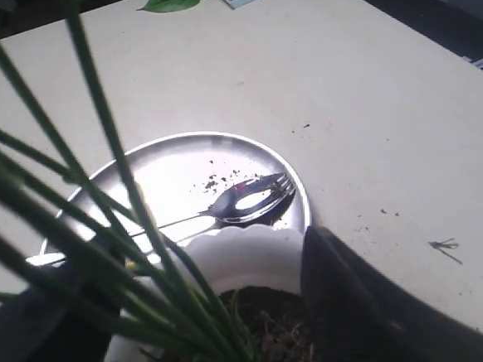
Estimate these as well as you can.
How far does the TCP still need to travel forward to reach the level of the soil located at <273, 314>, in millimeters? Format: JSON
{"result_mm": 46}

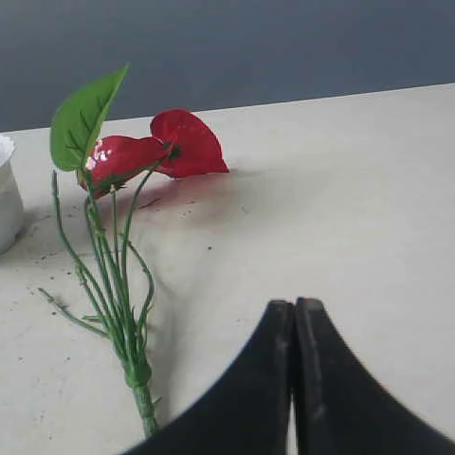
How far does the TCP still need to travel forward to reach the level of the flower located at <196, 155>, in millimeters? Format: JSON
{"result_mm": 415}

